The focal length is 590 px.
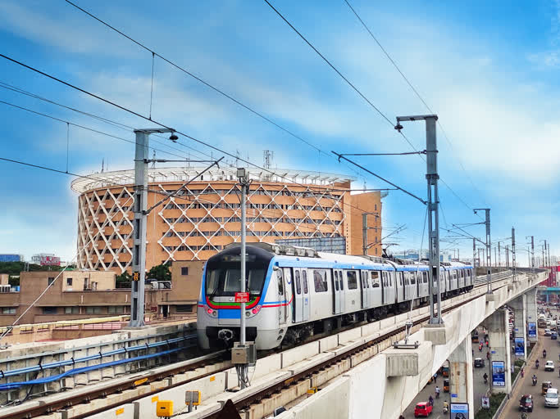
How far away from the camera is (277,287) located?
1766 centimetres

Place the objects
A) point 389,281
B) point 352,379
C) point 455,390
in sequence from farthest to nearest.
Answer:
point 455,390, point 389,281, point 352,379

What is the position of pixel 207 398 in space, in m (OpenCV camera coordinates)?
(-1.58, 4.10, 12.79)

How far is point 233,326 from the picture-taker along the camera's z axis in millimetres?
17286

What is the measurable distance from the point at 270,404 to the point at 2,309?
52414 mm

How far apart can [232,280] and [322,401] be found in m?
7.76

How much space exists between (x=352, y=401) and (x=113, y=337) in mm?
8214

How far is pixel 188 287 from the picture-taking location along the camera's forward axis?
5812 centimetres

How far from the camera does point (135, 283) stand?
767 inches

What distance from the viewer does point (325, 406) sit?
34.8ft

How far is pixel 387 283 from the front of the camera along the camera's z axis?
3165 cm

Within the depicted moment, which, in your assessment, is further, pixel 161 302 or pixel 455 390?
pixel 161 302

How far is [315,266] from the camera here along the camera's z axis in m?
21.0

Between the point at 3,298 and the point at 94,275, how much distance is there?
36.6 feet

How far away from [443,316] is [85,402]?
57.5 ft

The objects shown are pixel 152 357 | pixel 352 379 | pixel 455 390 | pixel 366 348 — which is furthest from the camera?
pixel 455 390

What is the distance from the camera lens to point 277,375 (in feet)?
46.7

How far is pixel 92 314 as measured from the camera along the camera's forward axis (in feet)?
183

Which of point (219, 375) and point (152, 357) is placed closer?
point (219, 375)

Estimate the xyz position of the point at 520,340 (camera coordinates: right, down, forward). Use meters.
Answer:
(32.31, 17.60, 79.20)

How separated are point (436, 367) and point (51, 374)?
1583 cm

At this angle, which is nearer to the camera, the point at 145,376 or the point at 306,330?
the point at 145,376

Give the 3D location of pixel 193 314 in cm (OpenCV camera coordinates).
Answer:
(-747, 916, 5124)
